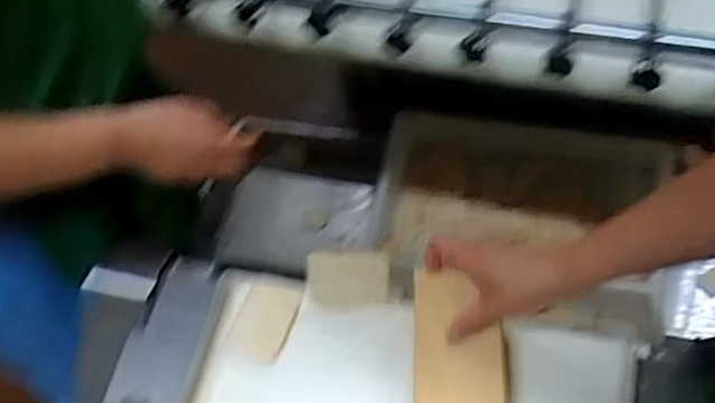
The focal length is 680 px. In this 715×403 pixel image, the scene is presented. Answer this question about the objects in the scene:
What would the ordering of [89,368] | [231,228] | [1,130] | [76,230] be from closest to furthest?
[1,130], [76,230], [89,368], [231,228]

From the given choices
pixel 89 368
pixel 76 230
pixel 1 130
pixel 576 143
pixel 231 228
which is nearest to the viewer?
pixel 1 130

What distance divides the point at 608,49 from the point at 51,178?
23.04 inches

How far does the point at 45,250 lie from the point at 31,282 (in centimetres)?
5.2

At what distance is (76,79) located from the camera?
30.09 inches

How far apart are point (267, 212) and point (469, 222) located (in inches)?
20.92

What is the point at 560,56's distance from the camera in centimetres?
70.3

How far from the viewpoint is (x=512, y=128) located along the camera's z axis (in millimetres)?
1602

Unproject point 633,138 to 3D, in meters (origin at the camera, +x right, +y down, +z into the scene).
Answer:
(0.652, -0.148, 1.541)

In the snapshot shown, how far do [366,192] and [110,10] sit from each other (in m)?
1.136

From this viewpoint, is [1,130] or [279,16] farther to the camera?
[279,16]

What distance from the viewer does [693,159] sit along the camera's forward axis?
161.1cm

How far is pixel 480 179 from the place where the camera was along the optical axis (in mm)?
1684

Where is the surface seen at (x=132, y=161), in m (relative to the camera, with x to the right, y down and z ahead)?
(-0.220, -0.040, 0.711)

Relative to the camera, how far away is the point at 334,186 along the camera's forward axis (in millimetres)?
1870

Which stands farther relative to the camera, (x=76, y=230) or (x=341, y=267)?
(x=76, y=230)

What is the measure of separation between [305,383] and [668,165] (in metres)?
1.273

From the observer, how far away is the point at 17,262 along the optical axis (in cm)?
84.2

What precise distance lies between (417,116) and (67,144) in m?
1.030

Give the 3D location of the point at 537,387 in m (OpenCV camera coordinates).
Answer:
(0.162, 0.168, 0.601)

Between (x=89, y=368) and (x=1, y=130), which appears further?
(x=89, y=368)

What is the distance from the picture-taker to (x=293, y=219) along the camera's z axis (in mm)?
1837

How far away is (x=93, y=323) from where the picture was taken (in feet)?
3.059
